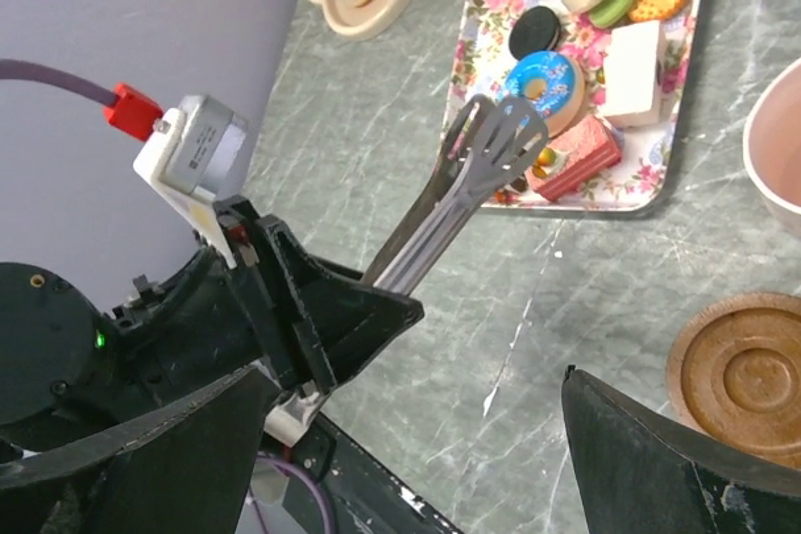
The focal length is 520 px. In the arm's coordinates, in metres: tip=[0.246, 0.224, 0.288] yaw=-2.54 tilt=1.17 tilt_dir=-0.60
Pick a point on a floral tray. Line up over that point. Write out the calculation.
Floral tray: at (625, 187)
Going straight down, the gripper lands at: (681, 389)
Gap right in the picture ~ -0.031 m
Gap up in the picture ~ 0.151 m
Picture right, in the arm's axes = (cos(yaw), sin(yaw)) = (cos(-2.54), sin(-2.54)) = (-0.824, -0.566)
Picture up, in the arm's axes = (-sin(yaw), cos(yaw)) = (0.566, -0.824)
Move = gap right * picture right + gap up * picture up = -0.031 * (-0.824, -0.566) + 0.151 * (0.566, -0.824) = (0.111, -0.107) m
Goal = tip + move = (0.246, 0.224) + (0.111, -0.107) = (0.357, 0.117) m
Distance to move = sqrt(0.111**2 + (-0.107)**2) = 0.154 m
Lined up already (within 0.02 m)? 0.154 >= 0.02, so no
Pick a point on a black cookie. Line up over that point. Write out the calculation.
Black cookie: at (536, 32)
Going straight down, the gripper lands at: (681, 389)
Gap right in the picture ~ -0.089 m
Gap up in the picture ~ 0.300 m
Picture right, in the arm's axes = (cos(yaw), sin(yaw)) = (cos(-2.54), sin(-2.54)) = (-0.824, -0.566)
Picture up, in the arm's axes = (-sin(yaw), cos(yaw)) = (0.566, -0.824)
Move = gap right * picture right + gap up * picture up = -0.089 * (-0.824, -0.566) + 0.300 * (0.566, -0.824) = (0.243, -0.197) m
Goal = tip + move = (0.246, 0.224) + (0.243, -0.197) = (0.489, 0.027) m
Distance to move = sqrt(0.243**2 + (-0.197)**2) = 0.313 m
Lined up already (within 0.02 m)? 0.313 >= 0.02, so no
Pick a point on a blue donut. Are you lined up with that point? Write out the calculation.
Blue donut: at (557, 104)
Going straight down, the gripper lands at: (681, 389)
Gap right in the picture ~ -0.066 m
Gap up in the picture ~ 0.218 m
Picture right, in the arm's axes = (cos(yaw), sin(yaw)) = (cos(-2.54), sin(-2.54)) = (-0.824, -0.566)
Picture up, in the arm's axes = (-sin(yaw), cos(yaw)) = (0.566, -0.824)
Move = gap right * picture right + gap up * picture up = -0.066 * (-0.824, -0.566) + 0.218 * (0.566, -0.824) = (0.178, -0.142) m
Goal = tip + move = (0.246, 0.224) + (0.178, -0.142) = (0.424, 0.082) m
Distance to move = sqrt(0.178**2 + (-0.142)**2) = 0.228 m
Lined up (within 0.02 m)? 0.228 >= 0.02, so no
